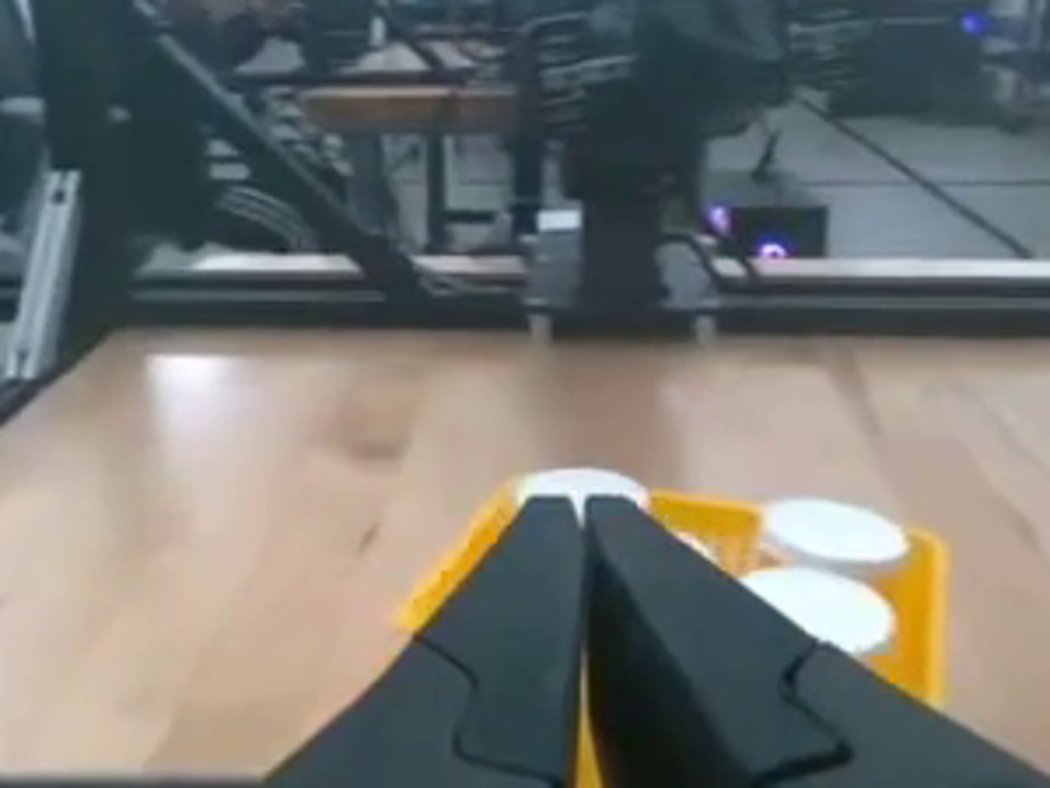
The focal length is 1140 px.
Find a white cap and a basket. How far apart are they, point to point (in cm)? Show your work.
White cap: pixel (855, 604), depth ≈ 32.4 cm
Basket: pixel (722, 523), depth ≈ 40.8 cm
Difference in the image plane ≈ 2.3 cm
Depth difference = 40.8 - 32.4 = 8.4 cm
Total distance = √(difference in the image plane² + depth difference²) = √(2.3² + 8.4²) = 8.7 cm
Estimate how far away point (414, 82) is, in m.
1.994
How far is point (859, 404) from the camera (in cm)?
63.9
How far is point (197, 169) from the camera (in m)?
0.778
